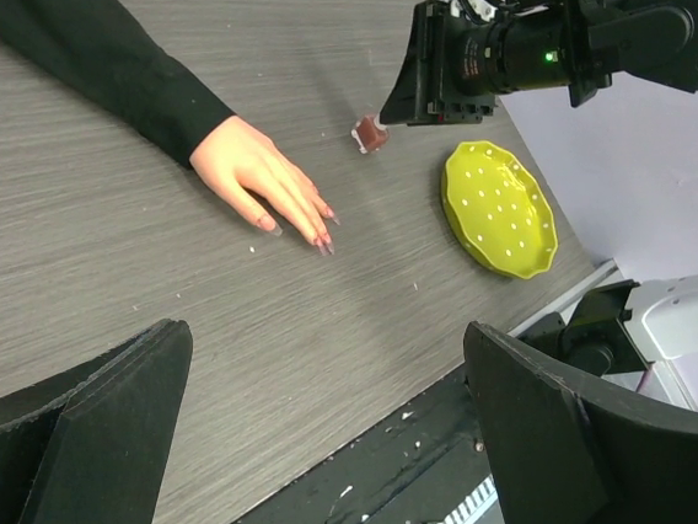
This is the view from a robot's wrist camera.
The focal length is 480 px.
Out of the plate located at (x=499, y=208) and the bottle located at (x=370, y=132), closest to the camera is the bottle.
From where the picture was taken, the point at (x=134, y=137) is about 41 cm away.
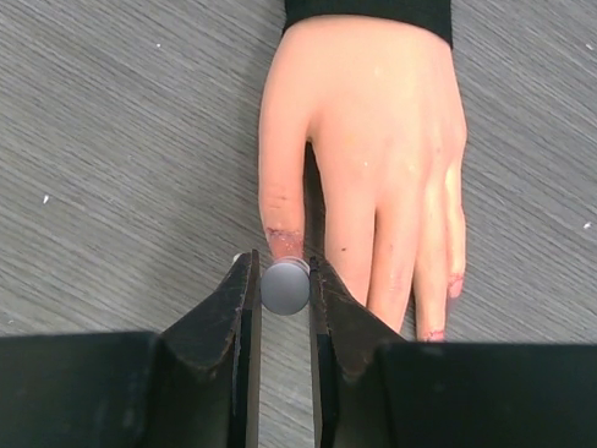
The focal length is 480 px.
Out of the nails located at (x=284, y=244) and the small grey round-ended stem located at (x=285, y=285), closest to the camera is the small grey round-ended stem.
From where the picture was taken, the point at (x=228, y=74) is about 20 cm away.
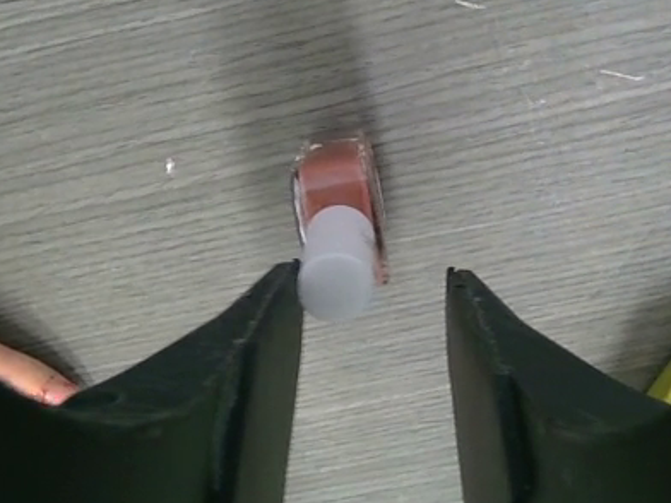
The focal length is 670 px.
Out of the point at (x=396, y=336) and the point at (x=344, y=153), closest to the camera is the point at (x=344, y=153).
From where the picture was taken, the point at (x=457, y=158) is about 19 cm away.
